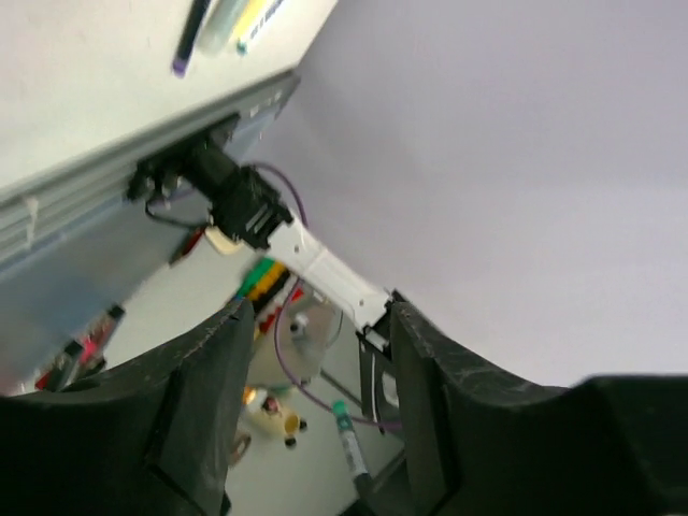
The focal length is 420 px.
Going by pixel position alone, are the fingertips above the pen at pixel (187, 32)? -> no
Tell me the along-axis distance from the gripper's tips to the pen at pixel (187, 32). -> 26.8 cm
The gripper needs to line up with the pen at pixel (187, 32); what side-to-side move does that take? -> left by 11.4 cm
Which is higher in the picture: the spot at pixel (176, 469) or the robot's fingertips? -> the robot's fingertips
